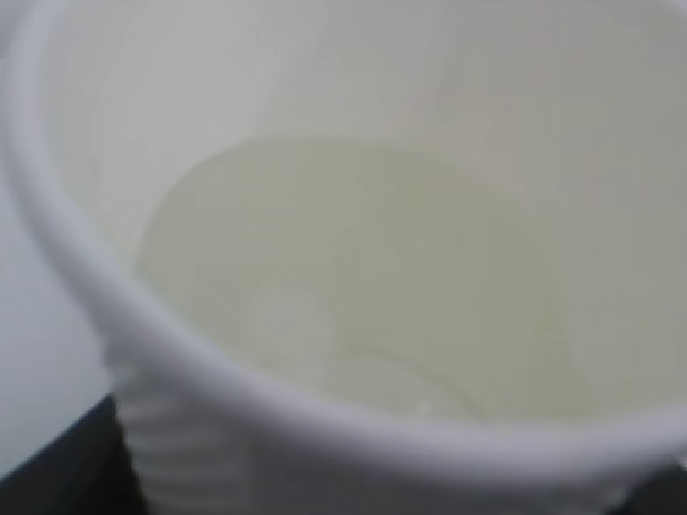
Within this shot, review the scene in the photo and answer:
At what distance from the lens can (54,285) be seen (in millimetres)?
218

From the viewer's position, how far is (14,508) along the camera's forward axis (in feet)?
0.23

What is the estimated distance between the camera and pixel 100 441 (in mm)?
83

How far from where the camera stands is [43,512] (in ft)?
0.23

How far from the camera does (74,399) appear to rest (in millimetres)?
190

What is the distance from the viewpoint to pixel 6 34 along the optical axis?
1.076ft

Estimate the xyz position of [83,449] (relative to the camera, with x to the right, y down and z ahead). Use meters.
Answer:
(-0.030, 0.022, 0.082)

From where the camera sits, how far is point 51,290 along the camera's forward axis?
0.22m

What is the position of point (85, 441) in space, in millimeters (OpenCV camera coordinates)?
(-30, 22, 83)

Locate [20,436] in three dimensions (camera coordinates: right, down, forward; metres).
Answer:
(-0.082, 0.045, 0.179)

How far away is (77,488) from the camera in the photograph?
75 mm

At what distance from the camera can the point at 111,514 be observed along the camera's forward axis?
8.3 centimetres
